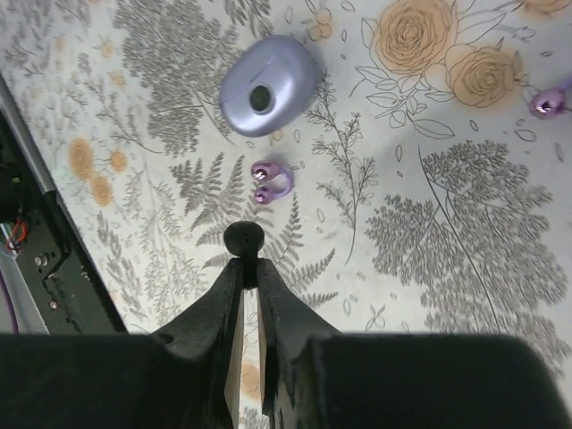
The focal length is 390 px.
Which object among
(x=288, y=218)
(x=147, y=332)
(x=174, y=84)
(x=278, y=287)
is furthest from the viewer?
(x=147, y=332)

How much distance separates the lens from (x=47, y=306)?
1.374 ft

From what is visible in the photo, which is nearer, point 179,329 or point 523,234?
point 179,329

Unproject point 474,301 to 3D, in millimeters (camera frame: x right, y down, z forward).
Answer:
(98, 46, 210)

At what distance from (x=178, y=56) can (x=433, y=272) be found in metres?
0.225

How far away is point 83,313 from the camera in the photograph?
15.33 inches

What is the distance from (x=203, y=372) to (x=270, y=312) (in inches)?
1.78

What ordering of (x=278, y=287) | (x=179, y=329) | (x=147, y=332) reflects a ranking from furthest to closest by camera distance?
(x=147, y=332), (x=278, y=287), (x=179, y=329)

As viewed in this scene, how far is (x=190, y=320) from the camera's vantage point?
0.275 ft

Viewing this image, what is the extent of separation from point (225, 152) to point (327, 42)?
0.098 meters

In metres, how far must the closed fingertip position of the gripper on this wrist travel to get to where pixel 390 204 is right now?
0.106

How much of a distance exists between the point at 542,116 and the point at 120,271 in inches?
13.11

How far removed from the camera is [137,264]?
338mm

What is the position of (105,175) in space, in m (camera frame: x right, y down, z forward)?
(-0.165, -0.036, 0.340)

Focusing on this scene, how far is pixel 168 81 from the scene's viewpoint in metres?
0.286

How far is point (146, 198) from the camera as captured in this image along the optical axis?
318 mm

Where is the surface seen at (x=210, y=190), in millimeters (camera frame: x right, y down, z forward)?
(-56, -17, 283)

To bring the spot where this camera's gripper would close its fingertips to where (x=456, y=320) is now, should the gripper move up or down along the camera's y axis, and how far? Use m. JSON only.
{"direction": "down", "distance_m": 0.037}

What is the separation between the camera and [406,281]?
225 millimetres

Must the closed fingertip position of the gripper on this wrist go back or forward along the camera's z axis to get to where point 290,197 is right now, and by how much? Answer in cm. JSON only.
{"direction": "forward", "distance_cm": 10.4}

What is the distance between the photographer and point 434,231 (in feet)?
0.701

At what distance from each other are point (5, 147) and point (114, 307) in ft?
0.722

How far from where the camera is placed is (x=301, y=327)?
0.081 meters

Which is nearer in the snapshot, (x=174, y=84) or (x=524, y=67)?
(x=524, y=67)

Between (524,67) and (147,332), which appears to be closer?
(524,67)

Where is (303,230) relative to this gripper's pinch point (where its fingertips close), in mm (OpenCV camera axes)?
(24, -10, 103)

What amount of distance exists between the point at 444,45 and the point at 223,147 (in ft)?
0.483
